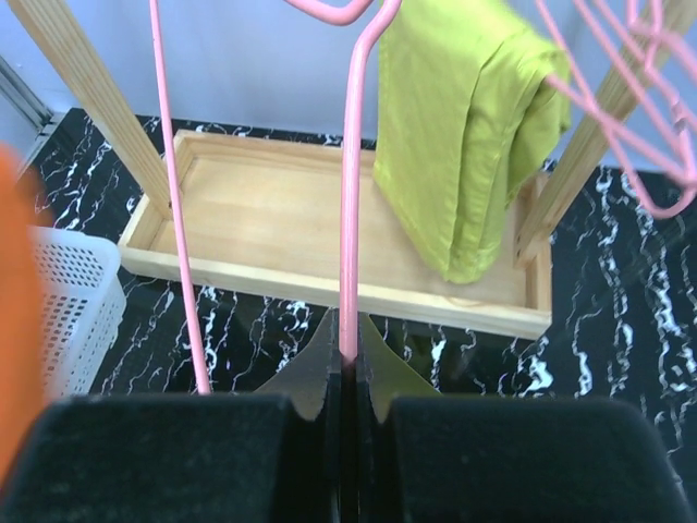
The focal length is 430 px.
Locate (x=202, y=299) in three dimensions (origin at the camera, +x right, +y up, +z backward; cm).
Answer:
(-20.8, -4.5, -58.7)

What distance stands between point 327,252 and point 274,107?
10.80 inches

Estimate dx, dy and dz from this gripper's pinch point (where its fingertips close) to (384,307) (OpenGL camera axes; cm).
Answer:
(4.2, -3.3, -39.2)

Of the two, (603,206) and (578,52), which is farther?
(603,206)

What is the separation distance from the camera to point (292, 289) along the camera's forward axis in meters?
0.55

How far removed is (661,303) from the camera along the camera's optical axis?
55.2cm

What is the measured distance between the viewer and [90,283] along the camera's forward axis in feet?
1.89

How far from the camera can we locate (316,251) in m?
0.61

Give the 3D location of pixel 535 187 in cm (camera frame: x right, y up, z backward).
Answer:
(25.6, 11.0, -59.5)

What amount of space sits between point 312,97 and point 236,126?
0.16 meters

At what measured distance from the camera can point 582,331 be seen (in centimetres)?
53.9

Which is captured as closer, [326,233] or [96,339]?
[96,339]

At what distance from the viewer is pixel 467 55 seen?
10.82 inches

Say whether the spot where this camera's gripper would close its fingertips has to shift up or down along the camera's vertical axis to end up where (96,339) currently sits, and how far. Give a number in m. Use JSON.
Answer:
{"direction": "down", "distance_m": 0.068}

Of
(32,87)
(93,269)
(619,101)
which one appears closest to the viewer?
(619,101)

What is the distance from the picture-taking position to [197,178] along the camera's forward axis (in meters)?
0.69

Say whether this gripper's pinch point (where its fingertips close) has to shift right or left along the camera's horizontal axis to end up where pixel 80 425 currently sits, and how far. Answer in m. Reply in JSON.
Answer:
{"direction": "left", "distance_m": 0.019}

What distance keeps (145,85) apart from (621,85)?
69.3 cm

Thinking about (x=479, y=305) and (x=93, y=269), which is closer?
(x=479, y=305)

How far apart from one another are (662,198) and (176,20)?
75.1 centimetres

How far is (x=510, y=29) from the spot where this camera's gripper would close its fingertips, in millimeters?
224

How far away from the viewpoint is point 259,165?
688 mm

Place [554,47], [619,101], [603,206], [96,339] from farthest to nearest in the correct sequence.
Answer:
1. [603,206]
2. [96,339]
3. [619,101]
4. [554,47]

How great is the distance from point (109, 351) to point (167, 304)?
0.09 metres

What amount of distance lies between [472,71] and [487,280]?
34.6 cm

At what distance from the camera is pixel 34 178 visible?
2.325 ft

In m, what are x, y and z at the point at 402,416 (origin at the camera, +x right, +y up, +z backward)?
(0.004, -0.012, -0.033)
